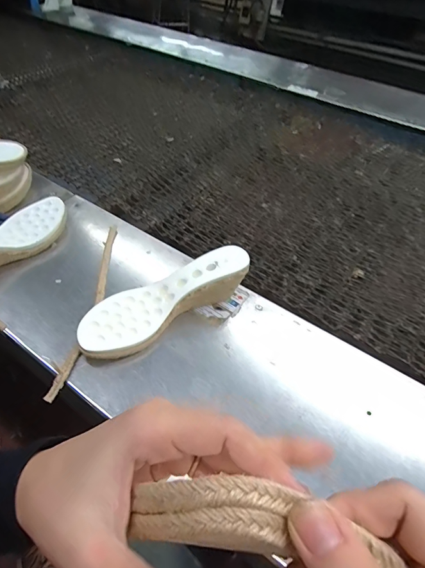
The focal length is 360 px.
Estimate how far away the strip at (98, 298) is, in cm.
47.9
